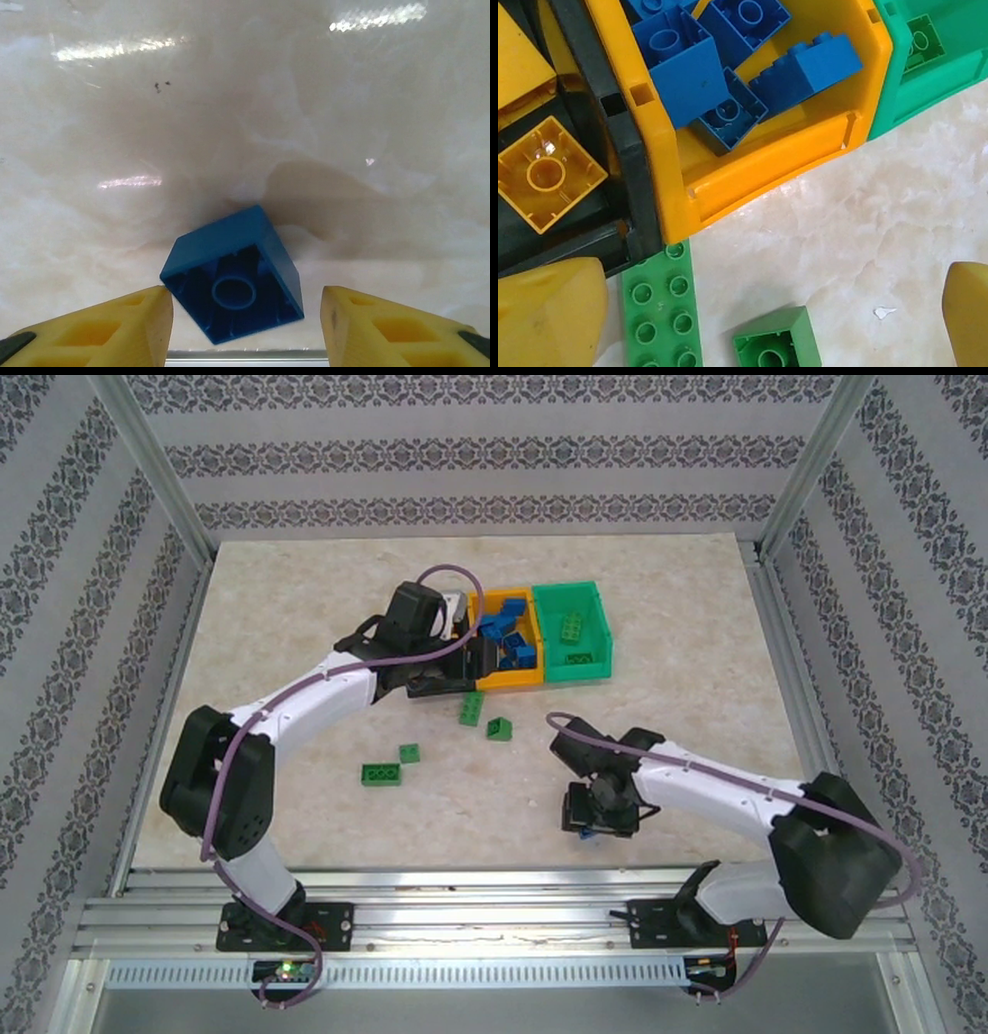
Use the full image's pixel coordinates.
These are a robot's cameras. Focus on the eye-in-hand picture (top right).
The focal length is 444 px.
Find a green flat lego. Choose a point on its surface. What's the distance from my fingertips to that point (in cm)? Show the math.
Where the fingertips would meet: at (775, 282), depth ≈ 9.4 cm
Green flat lego: at (661, 321), depth ≈ 19.2 cm
Forward = object depth - fingertip depth = 19.2 - 9.4 = 9.8 cm
Right of the fingertips ≈ -4.9 cm
Down from the fingertips ≈ 5.3 cm
Total distance = sqrt(forward^2 + right^2 + down^2) = sqrt(9.8^2 + (-4.9)^2 + 5.3^2) = 12.2 cm
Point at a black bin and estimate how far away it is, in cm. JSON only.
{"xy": [645, 208], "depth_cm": 16.4}
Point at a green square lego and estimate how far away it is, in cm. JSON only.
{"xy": [777, 359], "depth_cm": 21.6}
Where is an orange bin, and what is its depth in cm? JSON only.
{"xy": [779, 174], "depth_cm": 21.4}
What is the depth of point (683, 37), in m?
0.198
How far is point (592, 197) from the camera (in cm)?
20.3
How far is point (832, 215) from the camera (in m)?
0.262
